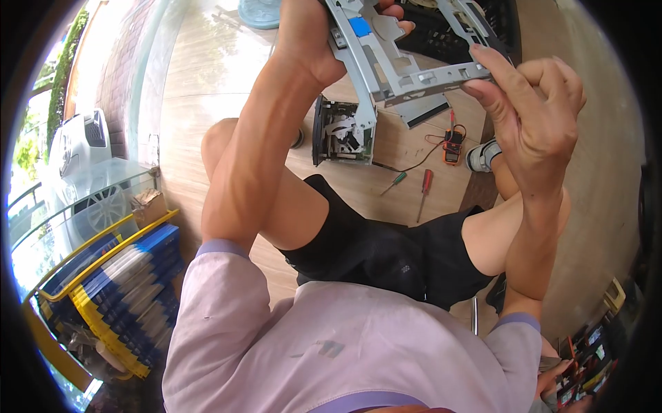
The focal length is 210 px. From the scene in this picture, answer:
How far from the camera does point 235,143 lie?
7.27 inches

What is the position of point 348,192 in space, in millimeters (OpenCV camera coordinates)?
(56, -69, 730)

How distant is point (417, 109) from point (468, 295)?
1.815ft

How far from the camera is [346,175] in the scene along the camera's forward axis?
700 millimetres

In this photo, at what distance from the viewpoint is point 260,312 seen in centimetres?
22.3

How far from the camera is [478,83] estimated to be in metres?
0.102

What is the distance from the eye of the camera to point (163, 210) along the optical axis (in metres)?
0.822

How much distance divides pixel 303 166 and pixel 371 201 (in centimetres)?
26.8

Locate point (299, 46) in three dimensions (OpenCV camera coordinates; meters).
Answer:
(-0.026, -0.131, 0.128)

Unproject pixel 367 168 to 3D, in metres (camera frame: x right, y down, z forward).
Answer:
(0.116, -0.143, 0.686)

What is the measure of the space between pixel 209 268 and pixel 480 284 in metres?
0.520

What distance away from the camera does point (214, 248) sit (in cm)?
22.5

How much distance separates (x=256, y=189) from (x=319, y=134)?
1.421 feet

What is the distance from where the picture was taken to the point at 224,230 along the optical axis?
8.85 inches

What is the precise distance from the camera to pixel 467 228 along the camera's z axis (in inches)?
13.48

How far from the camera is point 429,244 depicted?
1.320ft
